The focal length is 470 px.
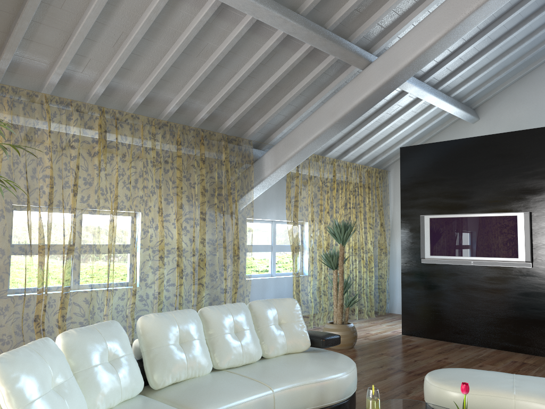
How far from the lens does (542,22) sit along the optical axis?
6.10m

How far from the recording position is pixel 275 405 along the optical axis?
2852 mm

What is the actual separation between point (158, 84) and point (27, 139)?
5918 millimetres

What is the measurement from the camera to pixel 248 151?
11.4 metres

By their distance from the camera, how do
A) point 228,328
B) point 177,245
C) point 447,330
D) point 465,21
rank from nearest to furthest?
point 228,328 → point 465,21 → point 447,330 → point 177,245

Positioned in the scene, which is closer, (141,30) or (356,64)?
(141,30)

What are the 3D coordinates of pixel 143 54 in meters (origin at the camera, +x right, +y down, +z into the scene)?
(-1.21, -1.41, 4.42)

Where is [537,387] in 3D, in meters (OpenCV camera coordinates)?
(1.66, 1.14, 2.94)

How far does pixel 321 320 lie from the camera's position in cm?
1709

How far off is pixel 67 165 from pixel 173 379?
7602 mm

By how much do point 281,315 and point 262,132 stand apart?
10.5ft

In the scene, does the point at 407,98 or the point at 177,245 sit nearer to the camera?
the point at 407,98

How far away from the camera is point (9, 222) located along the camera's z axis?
8933mm

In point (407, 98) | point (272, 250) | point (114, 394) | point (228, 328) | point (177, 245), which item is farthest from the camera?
point (177, 245)

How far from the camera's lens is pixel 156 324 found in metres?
2.88

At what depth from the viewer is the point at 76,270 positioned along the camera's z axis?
9.21 meters

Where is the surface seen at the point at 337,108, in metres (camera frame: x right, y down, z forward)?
(0.75, -1.11, 5.50)

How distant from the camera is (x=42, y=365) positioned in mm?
2050

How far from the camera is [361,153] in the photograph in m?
7.94

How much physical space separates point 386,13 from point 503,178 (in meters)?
2.46

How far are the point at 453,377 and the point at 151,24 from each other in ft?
12.1

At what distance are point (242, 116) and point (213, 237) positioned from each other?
541cm
